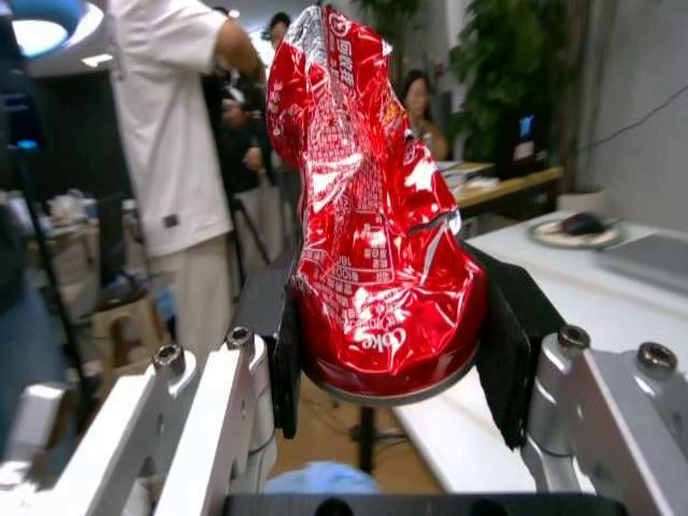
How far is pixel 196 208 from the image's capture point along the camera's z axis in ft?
3.682

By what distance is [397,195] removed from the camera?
11.3cm

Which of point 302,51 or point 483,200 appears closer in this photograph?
point 302,51

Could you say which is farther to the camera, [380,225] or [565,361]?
[380,225]

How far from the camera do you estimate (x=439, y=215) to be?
0.110 meters

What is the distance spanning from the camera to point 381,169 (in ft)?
0.376

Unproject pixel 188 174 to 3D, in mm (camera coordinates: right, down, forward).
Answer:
(-477, -209, 1105)

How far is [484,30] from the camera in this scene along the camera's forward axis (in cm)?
242.9

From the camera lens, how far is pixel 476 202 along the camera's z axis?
5.062 feet

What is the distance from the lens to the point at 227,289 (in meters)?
1.245

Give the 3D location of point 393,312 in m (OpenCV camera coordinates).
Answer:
(0.016, 0.011, 0.101)

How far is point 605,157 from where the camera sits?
239.1cm

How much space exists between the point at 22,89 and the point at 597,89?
10.905 ft

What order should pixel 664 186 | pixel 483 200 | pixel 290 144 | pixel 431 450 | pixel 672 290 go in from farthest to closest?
pixel 664 186, pixel 483 200, pixel 672 290, pixel 431 450, pixel 290 144

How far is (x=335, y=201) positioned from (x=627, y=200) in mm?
2936

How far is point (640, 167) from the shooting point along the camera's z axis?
2204 millimetres

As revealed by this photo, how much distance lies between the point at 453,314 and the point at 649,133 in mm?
2842

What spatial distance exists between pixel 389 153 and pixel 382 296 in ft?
0.124

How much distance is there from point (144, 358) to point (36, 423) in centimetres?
200.9

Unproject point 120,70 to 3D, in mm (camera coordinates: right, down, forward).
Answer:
(-645, -427, 1024)

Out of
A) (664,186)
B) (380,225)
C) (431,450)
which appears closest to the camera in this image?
(380,225)

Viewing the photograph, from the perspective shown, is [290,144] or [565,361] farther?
[290,144]

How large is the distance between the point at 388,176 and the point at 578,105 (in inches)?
113.73
